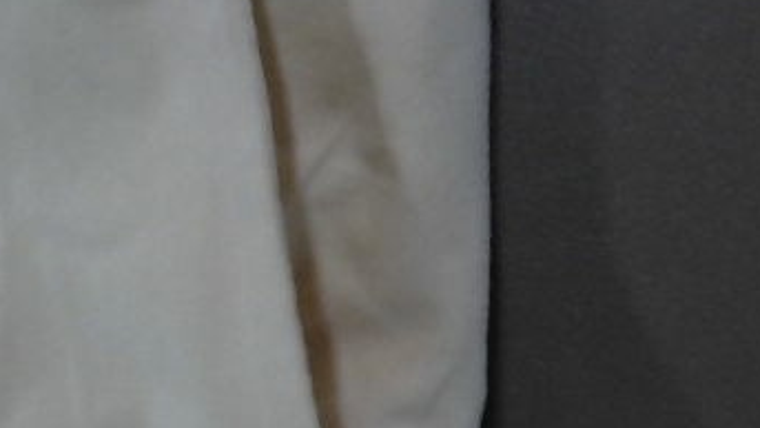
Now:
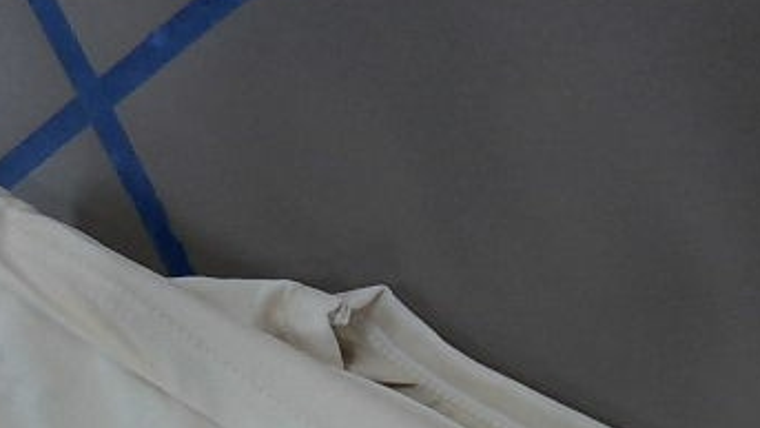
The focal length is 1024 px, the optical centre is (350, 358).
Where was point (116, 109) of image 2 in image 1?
out of view
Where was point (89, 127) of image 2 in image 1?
out of view
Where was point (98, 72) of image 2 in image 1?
out of view
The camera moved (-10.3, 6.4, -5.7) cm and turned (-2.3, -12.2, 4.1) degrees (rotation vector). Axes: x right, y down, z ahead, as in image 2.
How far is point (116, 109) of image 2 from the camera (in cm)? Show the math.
In image 1: out of view, so can't triangulate
Depth ~ 31.3 cm
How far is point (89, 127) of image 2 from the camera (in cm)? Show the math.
In image 1: out of view, so can't triangulate
Depth ~ 31.9 cm
